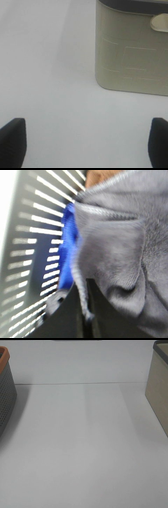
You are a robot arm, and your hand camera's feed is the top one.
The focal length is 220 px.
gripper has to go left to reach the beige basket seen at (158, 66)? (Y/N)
N.
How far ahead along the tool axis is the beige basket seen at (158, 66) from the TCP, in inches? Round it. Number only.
9
